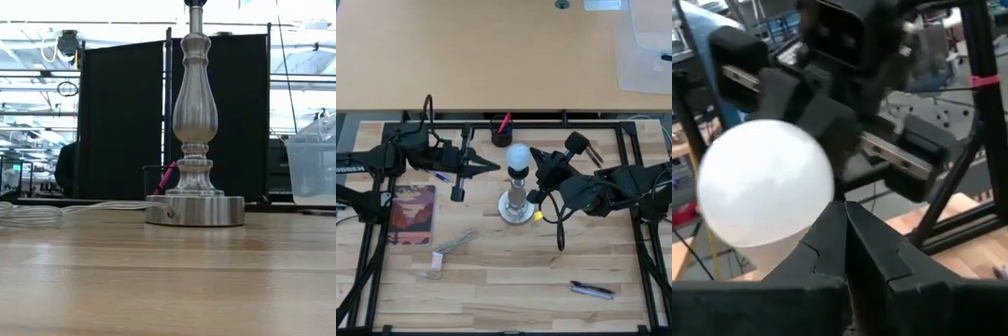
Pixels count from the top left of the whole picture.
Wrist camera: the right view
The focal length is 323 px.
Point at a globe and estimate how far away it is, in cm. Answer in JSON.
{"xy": [764, 182], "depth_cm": 12.4}
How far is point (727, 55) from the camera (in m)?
0.23
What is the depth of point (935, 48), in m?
3.78
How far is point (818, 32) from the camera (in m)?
0.20
